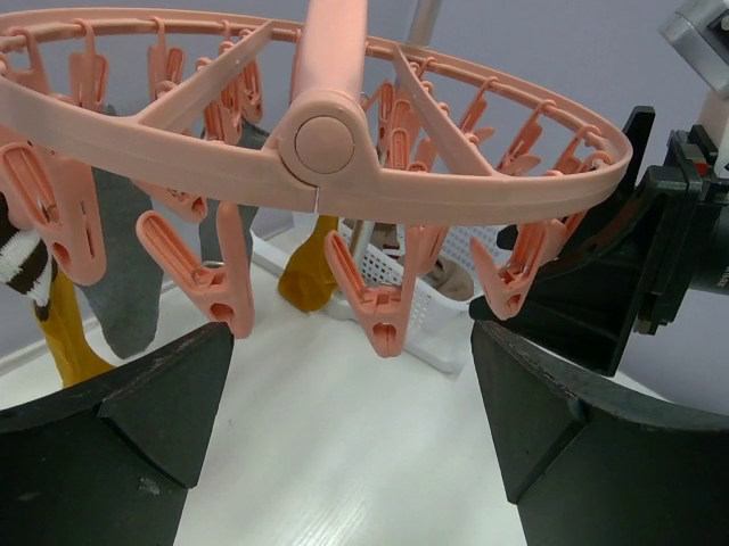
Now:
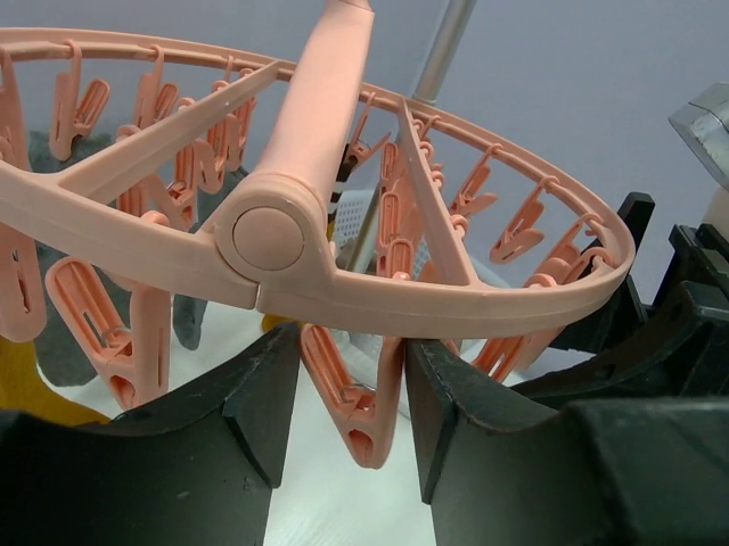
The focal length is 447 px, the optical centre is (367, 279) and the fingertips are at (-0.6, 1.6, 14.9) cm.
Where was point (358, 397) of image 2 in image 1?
[375, 297]
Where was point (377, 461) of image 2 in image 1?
[398, 348]
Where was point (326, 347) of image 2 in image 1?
[345, 259]
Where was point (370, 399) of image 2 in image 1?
[388, 297]
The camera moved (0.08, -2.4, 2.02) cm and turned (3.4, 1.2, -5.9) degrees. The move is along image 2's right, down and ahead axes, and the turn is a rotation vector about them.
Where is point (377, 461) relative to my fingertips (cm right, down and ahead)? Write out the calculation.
Match in image 1: (398, 348)
Lens distortion: small
Without the rotation = (398, 348) rotated by (-3.4, -1.2, 5.9) degrees = (380, 378)
Shift in y = 378 - 461 = -83 px
Pixels from centre = 378 - 279 = 99 px
Depth = (focal length · move down - pixels from centre · move ahead) / shift = (447 · (-2.4) - 99 · 2.02) / (-83) = (-1072.8 - 199.98) / (-83) = -1272.78 / (-83) = 15.3 cm
Right of the camera = (x - centre x) · depth / focal length = (377 - 367) · 15.3 / 447 = 0.3 cm
Down from the camera = (y - centre y) · depth / focal length = (461 - 279) · 15.3 / 447 = 6.2 cm
From the fingertips = (right, down, depth) - fingertips = (0.3, 6.2, 15.3) - (-0.6, 1.6, 14.9) = (0.9, 4.6, 0.4) cm
Between the fingers? no
